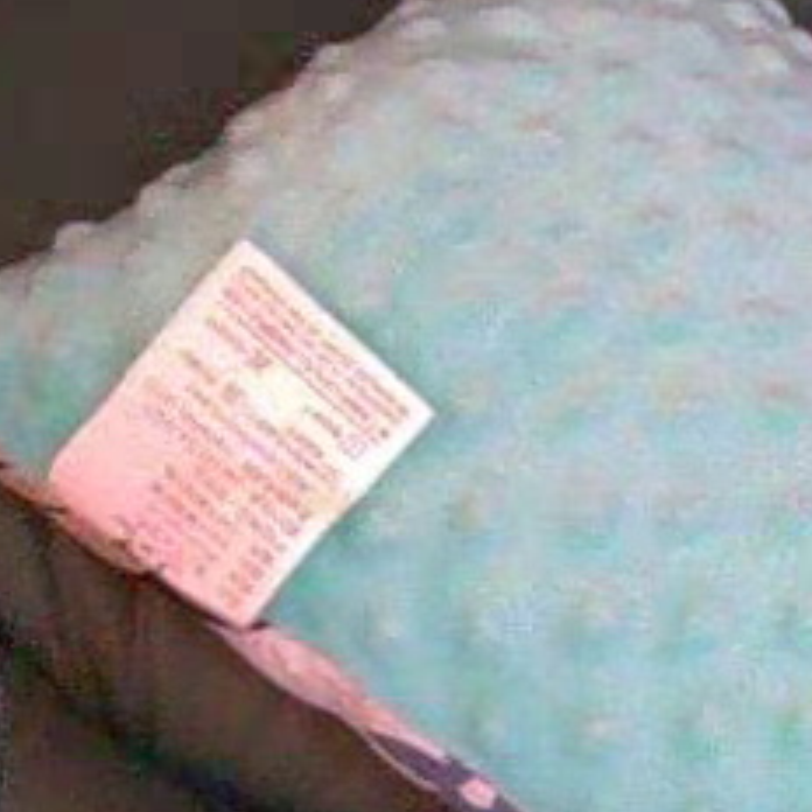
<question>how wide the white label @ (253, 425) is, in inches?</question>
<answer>2.3 inches</answer>
